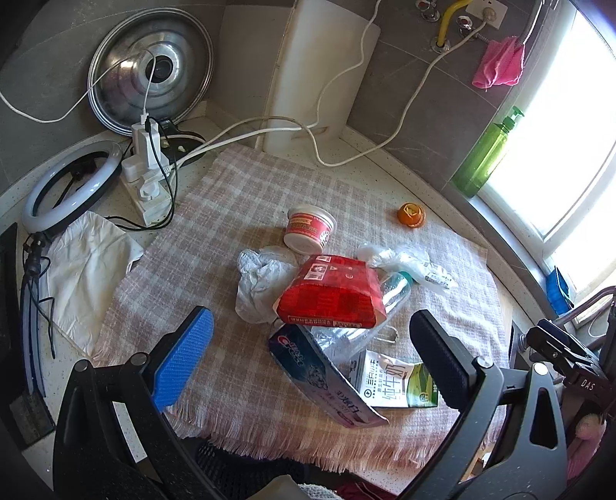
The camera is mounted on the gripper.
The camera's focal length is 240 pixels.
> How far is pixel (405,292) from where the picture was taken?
Roughly 302 millimetres from the viewpoint.
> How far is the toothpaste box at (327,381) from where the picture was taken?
Roughly 209 millimetres from the viewpoint.
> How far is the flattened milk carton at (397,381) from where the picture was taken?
Roughly 221 millimetres from the viewpoint.
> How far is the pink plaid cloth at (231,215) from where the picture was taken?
Roughly 349 millimetres from the viewpoint.
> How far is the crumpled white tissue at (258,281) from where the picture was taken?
Roughly 270 millimetres from the viewpoint.
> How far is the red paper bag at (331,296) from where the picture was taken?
Roughly 198 millimetres from the viewpoint.
